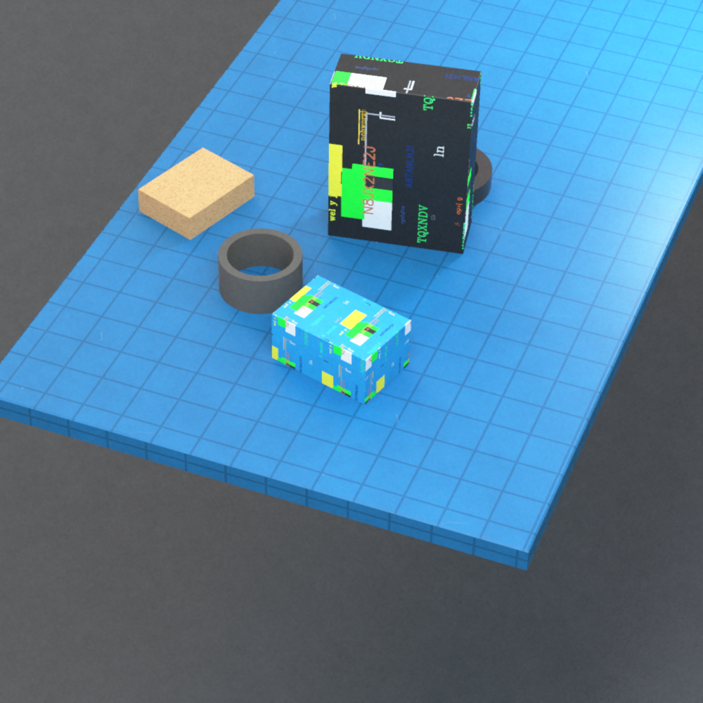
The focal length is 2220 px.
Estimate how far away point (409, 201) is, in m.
2.559
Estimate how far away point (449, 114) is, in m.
2.469
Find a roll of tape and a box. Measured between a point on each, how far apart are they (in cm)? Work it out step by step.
Roll of tape: at (259, 254), depth: about 256.1 cm
Box: at (402, 152), depth: about 251.6 cm
Offset in the image plane: about 19.9 cm
Depth offset = 256.1 - 251.6 = 4.5 cm
Distance = sqrt(offset in the image plane^2 + depth offset^2) = sqrt(19.9^2 + 4.5^2) = 20.4 cm
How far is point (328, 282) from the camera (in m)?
2.451
